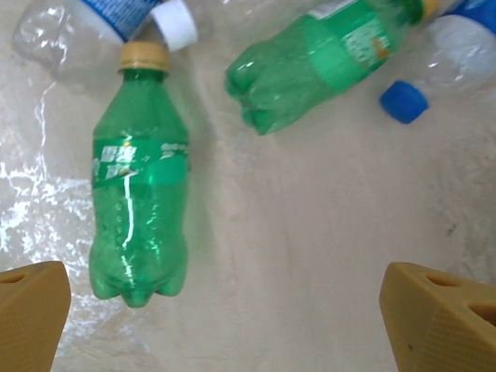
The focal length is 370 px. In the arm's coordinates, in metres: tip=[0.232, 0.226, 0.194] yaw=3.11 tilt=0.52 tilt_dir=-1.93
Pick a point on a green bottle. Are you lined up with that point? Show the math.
Green bottle: pixel (139, 196)
Where the gripper would land: (185, 205)
Offset right in the image ~ -0.028 m
Offset up in the image ~ 0.008 m
Image right, in the arm's axes = (cos(yaw), sin(yaw)) = (cos(3.11), sin(3.11)) = (-1.000, 0.032)
Image up, in the arm's axes = (-sin(yaw), cos(yaw)) = (-0.032, -1.000)
Move = offset right * image right + offset up * image up = -0.028 * (-1.000, 0.032) + 0.008 * (-0.032, -1.000) = (0.028, -0.009) m
Target = tip + move = (0.232, 0.226) + (0.028, -0.009) = (0.260, 0.217) m
Length of the move = sqrt(0.028**2 + (-0.009)**2) = 0.029 m
Lined up (within 0.02 m)? 0.029 >= 0.02, so no
